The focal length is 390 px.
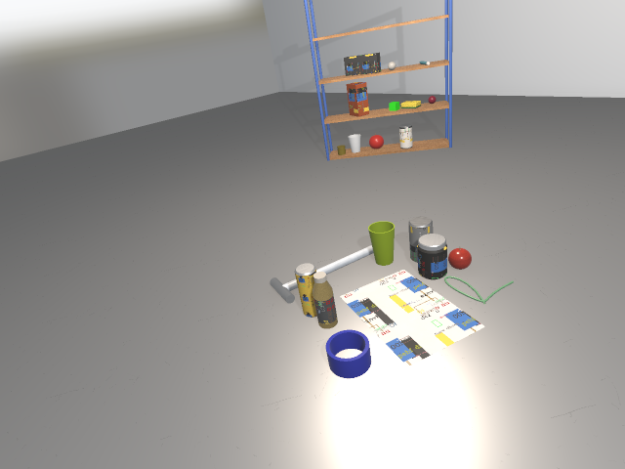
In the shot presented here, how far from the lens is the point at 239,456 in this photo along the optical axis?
681 mm

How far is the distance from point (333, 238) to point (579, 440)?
0.865 meters

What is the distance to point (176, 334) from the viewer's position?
3.323 ft

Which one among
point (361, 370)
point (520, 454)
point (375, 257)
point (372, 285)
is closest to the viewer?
point (520, 454)

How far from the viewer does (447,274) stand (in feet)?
3.467

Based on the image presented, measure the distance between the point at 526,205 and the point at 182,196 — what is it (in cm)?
157.3

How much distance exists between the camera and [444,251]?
1007 millimetres

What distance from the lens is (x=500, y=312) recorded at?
895mm

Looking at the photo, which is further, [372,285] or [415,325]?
[372,285]

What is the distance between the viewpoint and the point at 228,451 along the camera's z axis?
0.693 metres

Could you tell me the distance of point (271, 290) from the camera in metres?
1.122

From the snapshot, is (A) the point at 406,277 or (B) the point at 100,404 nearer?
(B) the point at 100,404

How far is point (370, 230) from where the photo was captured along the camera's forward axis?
3.723ft

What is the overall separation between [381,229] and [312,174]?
918 millimetres

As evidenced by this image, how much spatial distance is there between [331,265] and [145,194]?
144.3cm

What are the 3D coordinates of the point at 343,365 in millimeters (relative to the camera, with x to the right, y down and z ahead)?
(62, 264, 781)

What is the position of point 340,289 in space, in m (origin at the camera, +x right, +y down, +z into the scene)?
(0.077, 0.152, 1.072)
